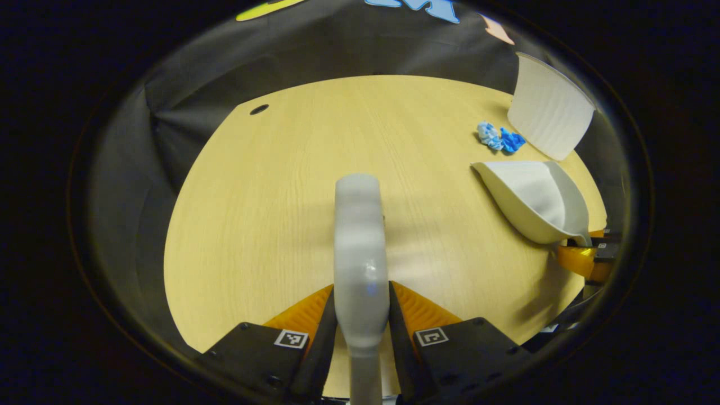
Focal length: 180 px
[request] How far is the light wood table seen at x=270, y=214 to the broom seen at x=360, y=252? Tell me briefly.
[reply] Somewhere around 13.2 centimeters.
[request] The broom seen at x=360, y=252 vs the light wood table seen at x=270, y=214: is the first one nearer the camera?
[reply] yes
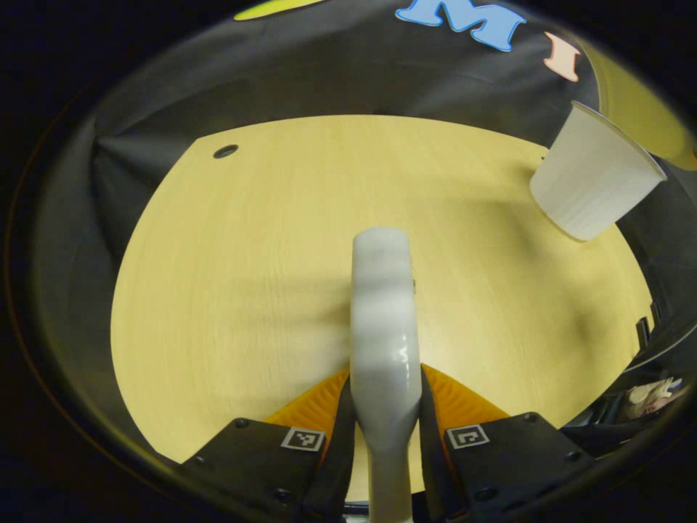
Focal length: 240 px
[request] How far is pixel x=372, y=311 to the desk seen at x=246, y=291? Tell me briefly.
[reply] Somewhere around 16.7 centimeters.
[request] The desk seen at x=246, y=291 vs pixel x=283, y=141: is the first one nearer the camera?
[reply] yes
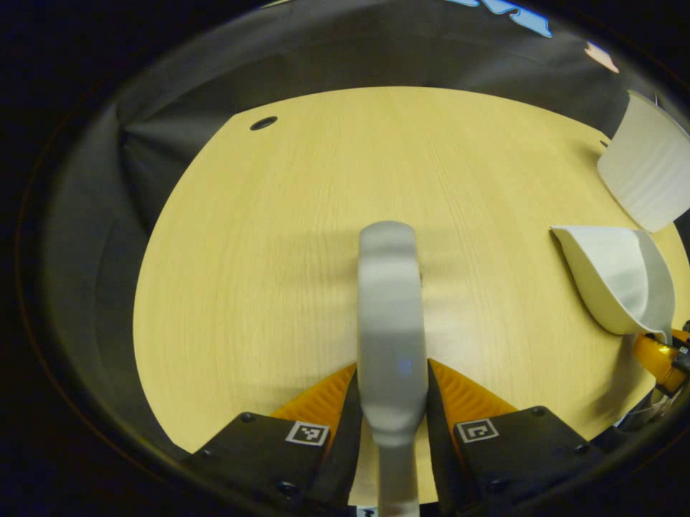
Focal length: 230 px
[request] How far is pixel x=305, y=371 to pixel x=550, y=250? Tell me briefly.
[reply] Somewhere around 26.4 centimeters.
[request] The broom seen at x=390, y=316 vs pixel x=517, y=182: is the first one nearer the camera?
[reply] yes
